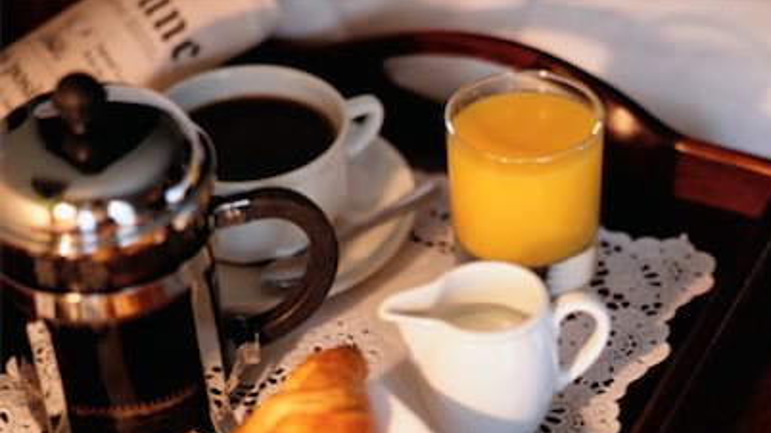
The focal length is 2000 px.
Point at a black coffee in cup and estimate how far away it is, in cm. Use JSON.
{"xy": [263, 135], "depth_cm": 100.3}
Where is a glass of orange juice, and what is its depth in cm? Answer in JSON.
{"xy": [526, 167], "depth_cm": 93.3}
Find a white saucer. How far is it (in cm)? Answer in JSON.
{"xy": [357, 251], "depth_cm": 99.7}
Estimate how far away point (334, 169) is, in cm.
98.1
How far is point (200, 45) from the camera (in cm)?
105.9
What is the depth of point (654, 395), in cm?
91.1
